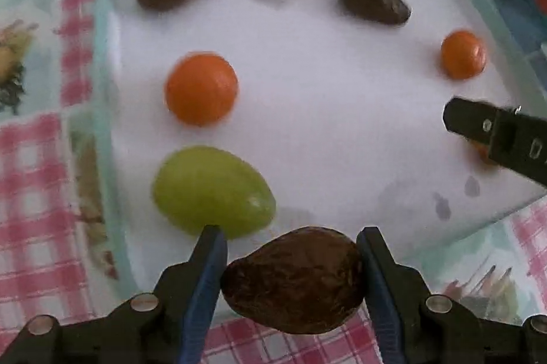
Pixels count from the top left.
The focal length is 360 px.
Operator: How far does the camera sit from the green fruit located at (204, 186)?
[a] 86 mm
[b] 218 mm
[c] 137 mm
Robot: c
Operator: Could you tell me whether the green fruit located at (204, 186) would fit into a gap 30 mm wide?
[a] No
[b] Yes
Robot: a
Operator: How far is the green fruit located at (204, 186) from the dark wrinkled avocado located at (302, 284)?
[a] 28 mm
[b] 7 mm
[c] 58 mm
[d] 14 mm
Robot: c
